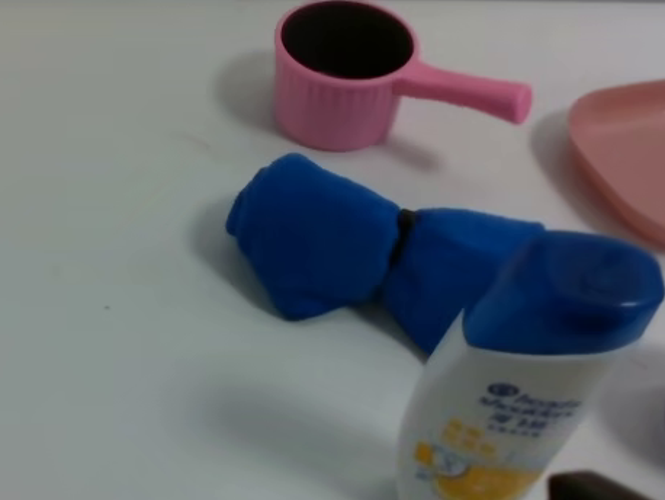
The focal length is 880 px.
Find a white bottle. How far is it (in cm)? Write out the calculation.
Pixel: (492, 429)
Edges: (446, 332), (578, 424)
Apparent size = sqrt((578 - 446)**2 + (424 - 332)**2) = 161 px
Real size ~ 5.5 cm
Depth = focal length * real size / apparent size = 880 * 5.5 / 161 = 30.1 cm
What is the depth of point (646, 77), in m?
0.644
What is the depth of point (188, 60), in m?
0.627
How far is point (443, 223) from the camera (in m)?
0.447
